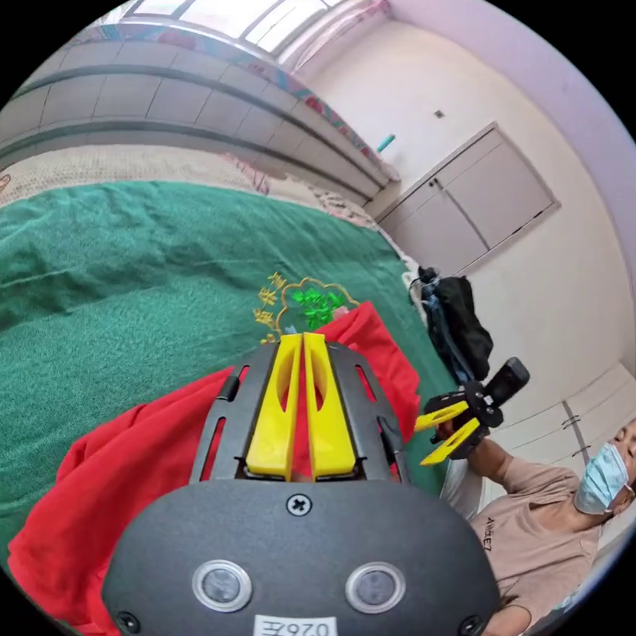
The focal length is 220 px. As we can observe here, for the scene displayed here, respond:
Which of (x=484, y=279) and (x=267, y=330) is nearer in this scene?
(x=267, y=330)

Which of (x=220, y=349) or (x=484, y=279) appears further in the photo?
(x=484, y=279)

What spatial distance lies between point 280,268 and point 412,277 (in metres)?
0.69

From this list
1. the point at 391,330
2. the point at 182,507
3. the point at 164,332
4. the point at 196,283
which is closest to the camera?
the point at 182,507

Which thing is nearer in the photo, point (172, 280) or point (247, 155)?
point (172, 280)

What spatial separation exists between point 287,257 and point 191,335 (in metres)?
0.24

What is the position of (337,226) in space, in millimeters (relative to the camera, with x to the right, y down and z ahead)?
(61, -278, 627)

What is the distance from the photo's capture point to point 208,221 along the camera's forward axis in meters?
0.29

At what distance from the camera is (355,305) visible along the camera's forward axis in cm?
46.9

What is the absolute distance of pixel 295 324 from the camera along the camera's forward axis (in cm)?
32.0

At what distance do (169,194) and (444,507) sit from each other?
0.42 m

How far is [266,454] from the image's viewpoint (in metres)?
0.06

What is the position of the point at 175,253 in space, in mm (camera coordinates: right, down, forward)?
(-179, -87, 234)

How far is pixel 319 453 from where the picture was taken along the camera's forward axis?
0.06m

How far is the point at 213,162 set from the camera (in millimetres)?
427

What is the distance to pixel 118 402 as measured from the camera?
122 millimetres

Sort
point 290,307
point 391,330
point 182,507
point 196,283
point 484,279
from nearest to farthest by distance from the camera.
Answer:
point 182,507 → point 196,283 → point 290,307 → point 391,330 → point 484,279

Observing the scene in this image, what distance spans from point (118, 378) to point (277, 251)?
0.31m

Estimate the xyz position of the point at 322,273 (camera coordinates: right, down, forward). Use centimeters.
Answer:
(1.1, -9.3, 45.4)

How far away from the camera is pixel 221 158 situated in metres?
0.46

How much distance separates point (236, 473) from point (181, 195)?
15.01 inches

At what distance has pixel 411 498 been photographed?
4.2 centimetres

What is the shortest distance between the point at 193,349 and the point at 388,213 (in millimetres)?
2758
